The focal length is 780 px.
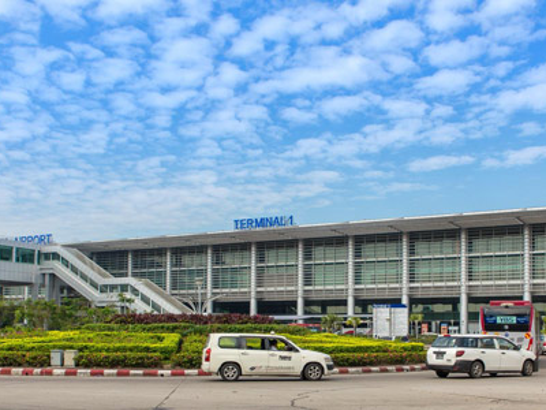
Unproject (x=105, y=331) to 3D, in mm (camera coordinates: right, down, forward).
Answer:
(-8605, 6515, 41044)

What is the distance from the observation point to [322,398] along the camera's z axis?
18198 mm

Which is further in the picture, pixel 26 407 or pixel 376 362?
pixel 376 362

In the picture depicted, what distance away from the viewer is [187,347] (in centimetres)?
3002

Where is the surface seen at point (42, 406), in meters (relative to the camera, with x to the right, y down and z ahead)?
(-4.62, 4.06, 16.10)

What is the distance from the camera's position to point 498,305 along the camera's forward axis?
120ft

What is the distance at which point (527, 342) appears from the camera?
35.3m

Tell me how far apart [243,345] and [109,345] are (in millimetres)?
7456

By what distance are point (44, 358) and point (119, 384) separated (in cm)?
740

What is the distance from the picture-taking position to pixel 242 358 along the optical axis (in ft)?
78.9

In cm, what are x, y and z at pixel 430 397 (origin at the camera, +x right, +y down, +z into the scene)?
(379, 461, 1868)

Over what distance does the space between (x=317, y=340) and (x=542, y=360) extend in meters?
15.2

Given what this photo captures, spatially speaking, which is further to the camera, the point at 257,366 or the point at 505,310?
the point at 505,310

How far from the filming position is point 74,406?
15997 mm

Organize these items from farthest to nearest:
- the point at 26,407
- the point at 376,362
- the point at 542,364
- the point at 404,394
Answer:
1. the point at 542,364
2. the point at 376,362
3. the point at 404,394
4. the point at 26,407

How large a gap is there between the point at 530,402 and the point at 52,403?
10389mm

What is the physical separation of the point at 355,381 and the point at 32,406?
11102 millimetres

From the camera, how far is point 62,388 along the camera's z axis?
2071cm

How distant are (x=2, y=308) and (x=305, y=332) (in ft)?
106

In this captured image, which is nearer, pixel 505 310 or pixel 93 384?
pixel 93 384

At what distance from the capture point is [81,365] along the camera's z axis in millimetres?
28805

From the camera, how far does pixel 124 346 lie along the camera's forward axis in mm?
29287

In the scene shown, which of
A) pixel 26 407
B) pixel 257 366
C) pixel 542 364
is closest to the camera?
pixel 26 407
